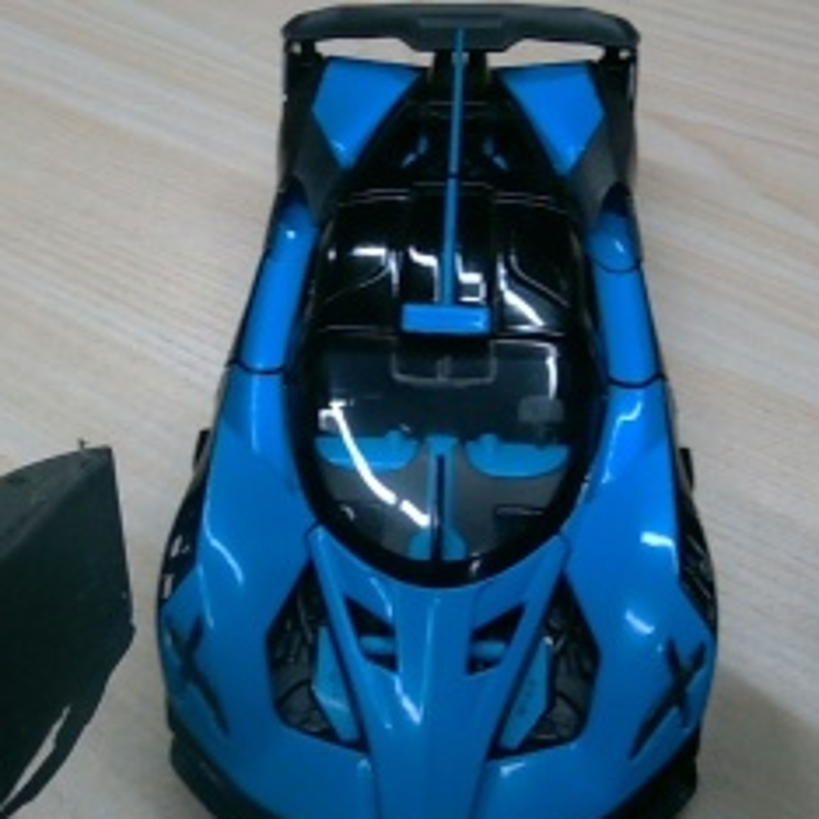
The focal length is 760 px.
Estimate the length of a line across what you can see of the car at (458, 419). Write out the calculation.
Real size ≈ 6.3 cm
Endpoints: (215, 419), (673, 419)
Apparent size = 673 − 215 = 458 px
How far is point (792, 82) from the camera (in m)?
0.20
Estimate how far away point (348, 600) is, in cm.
9.1
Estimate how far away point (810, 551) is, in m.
0.12
